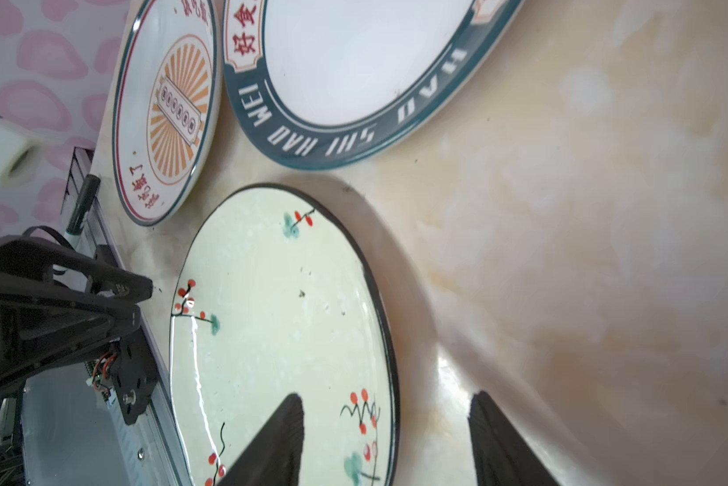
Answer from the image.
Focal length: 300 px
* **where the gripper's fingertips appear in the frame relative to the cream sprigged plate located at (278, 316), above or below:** below
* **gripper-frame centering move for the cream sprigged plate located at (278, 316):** left 6cm / down 3cm
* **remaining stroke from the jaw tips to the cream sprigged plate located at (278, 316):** 8cm
